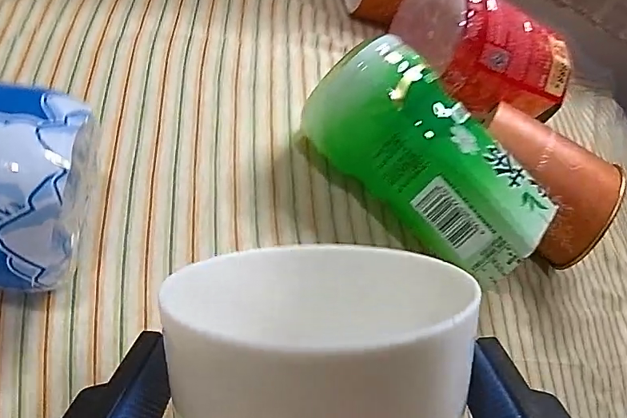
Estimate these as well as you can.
**Question:** Exchanging the orange cup at (585, 188) with the green bottle at (381, 115), does the green bottle at (381, 115) travel toward the image's right or left side?
[a] left [b] right
**Answer:** b

**Question:** If someone accidentally deleted half the image and the part of the striped cloth at (208, 105) vanished, which half went, left or right?
[a] right [b] left
**Answer:** b

**Question:** If the green bottle at (381, 115) should be pushed toward the orange cup at (585, 188), do the fingers go on its left or right side in the camera image?
[a] right [b] left
**Answer:** b

**Question:** With y measured downward from the top of the image, whose center has the lower y number, the green bottle at (381, 115) or the orange cup at (585, 188)?
[a] the green bottle [b] the orange cup
**Answer:** a

**Question:** Pushing a blind up over this picture from the bottom, which disappears first: the orange cup at (585, 188) or the green bottle at (381, 115)?
[a] the green bottle [b] the orange cup
**Answer:** b

**Question:** Which half, bottom or top, does the striped cloth at (208, 105) occupy after the frame is given a three-quarter turn anticlockwise?
[a] top [b] bottom
**Answer:** a

